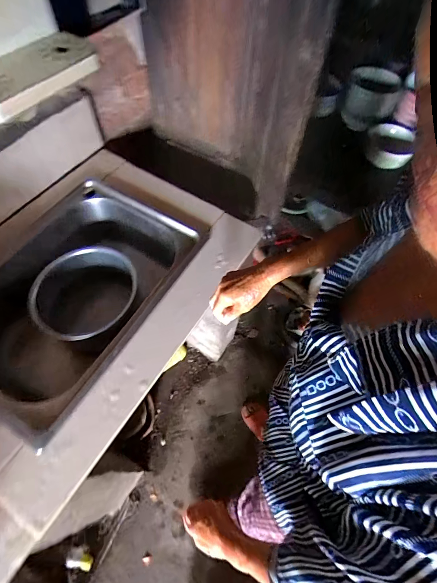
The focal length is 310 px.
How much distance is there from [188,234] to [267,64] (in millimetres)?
398

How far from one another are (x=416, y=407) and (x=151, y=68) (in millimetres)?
1065

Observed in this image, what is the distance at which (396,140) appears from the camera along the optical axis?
33.55 inches

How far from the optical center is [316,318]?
289 mm

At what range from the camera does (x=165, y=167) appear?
1.158 m

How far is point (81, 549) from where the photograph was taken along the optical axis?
3.243ft

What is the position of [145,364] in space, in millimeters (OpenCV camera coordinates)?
(-137, 136, 583)

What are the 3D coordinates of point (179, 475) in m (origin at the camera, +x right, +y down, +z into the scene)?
(-0.137, 0.646, 1.096)

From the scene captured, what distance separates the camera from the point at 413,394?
150 mm

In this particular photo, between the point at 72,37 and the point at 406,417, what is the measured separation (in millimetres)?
560

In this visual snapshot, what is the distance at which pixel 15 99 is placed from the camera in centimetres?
36.1

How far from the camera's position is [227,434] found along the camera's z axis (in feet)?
3.847

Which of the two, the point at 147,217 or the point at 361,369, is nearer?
the point at 361,369

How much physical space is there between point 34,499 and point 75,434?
0.096 metres

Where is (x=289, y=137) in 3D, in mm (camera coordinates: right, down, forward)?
(132, -285, 577)

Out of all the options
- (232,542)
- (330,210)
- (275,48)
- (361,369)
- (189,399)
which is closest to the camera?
(361,369)

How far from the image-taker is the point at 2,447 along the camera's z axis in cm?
50.0

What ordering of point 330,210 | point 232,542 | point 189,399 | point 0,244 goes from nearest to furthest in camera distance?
point 232,542, point 0,244, point 330,210, point 189,399

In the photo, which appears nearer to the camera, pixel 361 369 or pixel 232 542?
pixel 361 369

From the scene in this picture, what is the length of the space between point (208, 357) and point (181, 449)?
36.1 centimetres

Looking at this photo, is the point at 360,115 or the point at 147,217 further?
the point at 360,115

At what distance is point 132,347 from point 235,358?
0.807 m

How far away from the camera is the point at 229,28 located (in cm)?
87.7
